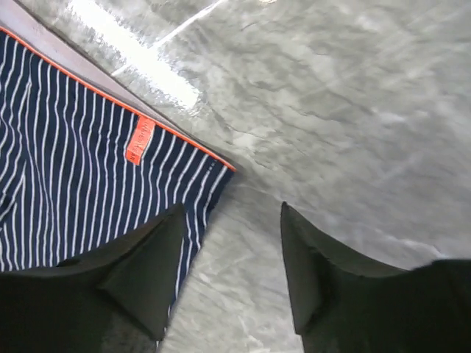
Q1. To tow the orange tag at (144,129) closer to the centre of the photo, which side of it should the rope be tied to, right or left? Format: JSON
A1. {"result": "right"}

Q2. If only the right half of the picture were kept, would the orange tag at (144,129) be cropped out? Format: JSON
A2. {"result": "yes"}

